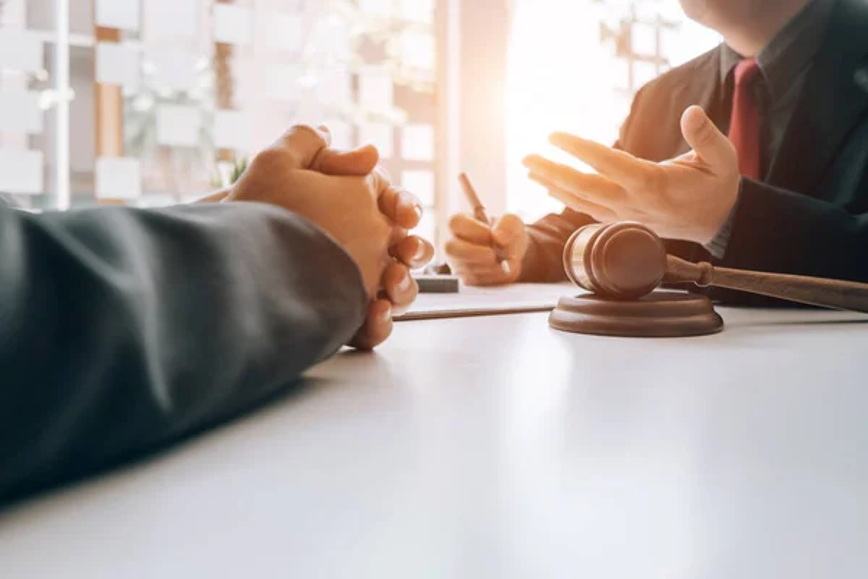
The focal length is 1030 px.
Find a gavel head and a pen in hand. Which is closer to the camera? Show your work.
Gavel head: at (615, 259), depth ≈ 70.6 cm
Pen in hand: at (482, 217), depth ≈ 127.1 cm
Depths: 70.6 < 127.1
Closer to the camera: gavel head
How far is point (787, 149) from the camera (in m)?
1.056
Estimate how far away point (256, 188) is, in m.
0.624
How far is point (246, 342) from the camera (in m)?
0.520
